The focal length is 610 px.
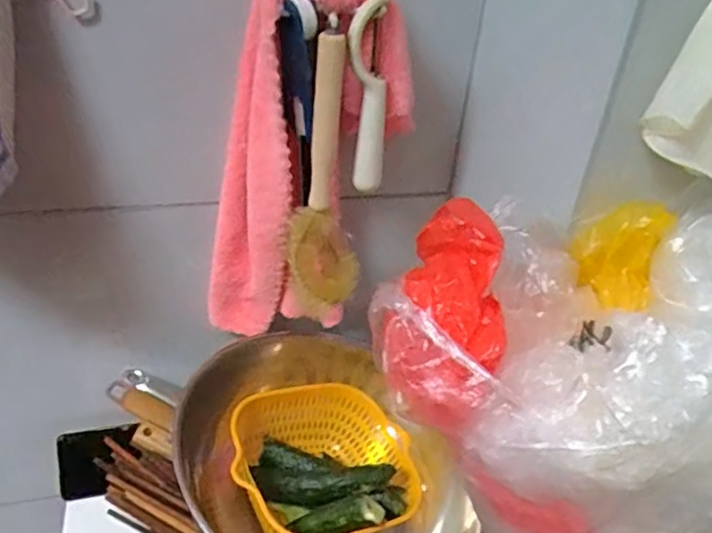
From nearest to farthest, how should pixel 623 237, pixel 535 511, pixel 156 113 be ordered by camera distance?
pixel 535 511 < pixel 623 237 < pixel 156 113

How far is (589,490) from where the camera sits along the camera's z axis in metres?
0.35

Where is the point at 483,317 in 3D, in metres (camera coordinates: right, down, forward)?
(0.076, 0.030, 0.367)

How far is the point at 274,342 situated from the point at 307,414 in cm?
8.6

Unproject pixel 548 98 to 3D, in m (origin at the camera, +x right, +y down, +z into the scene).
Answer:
(0.208, -0.181, 0.664)

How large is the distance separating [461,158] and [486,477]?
37.5cm

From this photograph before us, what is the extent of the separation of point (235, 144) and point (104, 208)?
15.3 cm

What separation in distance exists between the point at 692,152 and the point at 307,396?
0.43 meters

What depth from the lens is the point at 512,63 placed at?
62.4 cm

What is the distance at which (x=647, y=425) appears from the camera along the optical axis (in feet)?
1.01

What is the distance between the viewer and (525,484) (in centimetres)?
36.3

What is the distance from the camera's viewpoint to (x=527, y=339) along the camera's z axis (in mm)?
401

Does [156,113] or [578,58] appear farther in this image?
[578,58]

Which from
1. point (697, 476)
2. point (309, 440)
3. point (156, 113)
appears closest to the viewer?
point (697, 476)

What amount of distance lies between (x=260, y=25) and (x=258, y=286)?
26.4 cm

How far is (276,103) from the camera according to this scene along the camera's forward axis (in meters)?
0.49

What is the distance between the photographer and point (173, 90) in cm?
48.4

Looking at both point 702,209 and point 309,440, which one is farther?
point 309,440

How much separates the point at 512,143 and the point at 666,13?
29.2cm

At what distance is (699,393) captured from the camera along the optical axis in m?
0.31

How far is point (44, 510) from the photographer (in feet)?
2.56

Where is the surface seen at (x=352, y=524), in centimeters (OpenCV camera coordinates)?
(-0.3, 22.3, 53.1)

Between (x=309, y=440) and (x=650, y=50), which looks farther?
(x=309, y=440)
